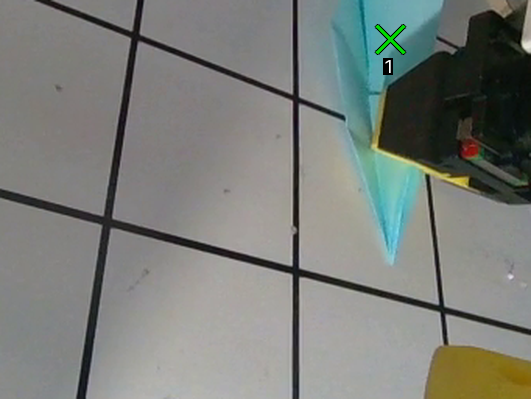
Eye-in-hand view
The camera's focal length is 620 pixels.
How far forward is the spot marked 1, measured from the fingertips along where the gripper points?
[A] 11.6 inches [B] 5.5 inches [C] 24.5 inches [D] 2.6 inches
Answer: A
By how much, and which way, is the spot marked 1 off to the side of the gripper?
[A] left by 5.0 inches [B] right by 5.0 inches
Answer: B
